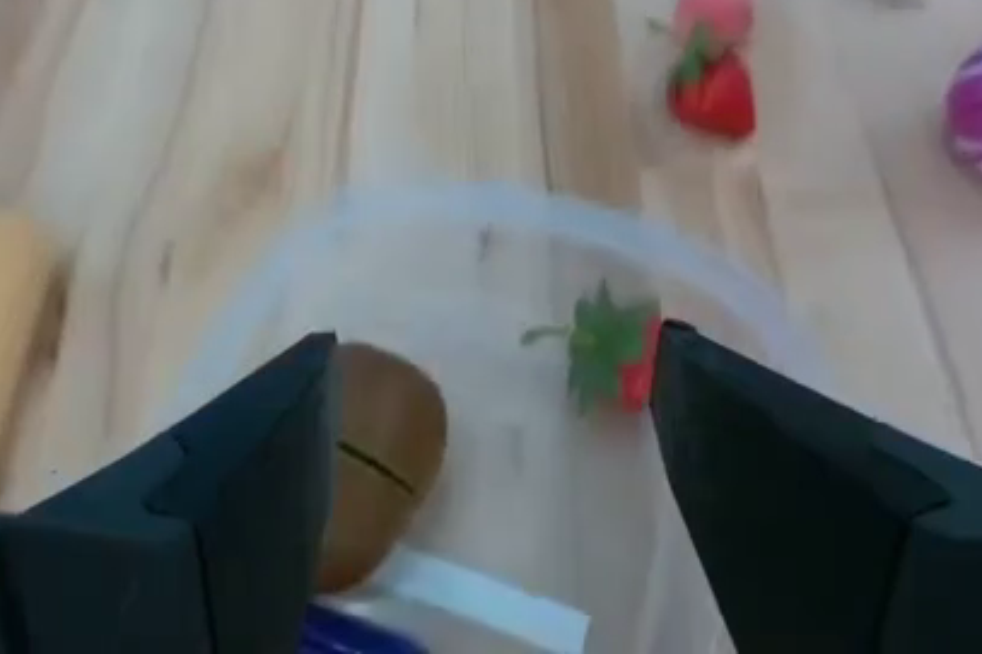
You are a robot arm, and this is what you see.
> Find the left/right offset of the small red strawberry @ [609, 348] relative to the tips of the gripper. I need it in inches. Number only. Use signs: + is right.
1.8
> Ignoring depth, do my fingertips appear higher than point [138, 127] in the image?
no
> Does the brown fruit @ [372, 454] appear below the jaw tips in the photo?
yes
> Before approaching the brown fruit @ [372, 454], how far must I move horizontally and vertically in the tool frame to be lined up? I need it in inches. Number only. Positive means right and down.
(-0.9, 2.6)
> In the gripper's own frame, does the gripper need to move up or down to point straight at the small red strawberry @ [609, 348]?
down
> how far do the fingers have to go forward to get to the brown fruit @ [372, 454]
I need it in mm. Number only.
70
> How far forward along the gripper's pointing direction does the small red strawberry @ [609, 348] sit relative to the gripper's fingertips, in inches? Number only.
4.2
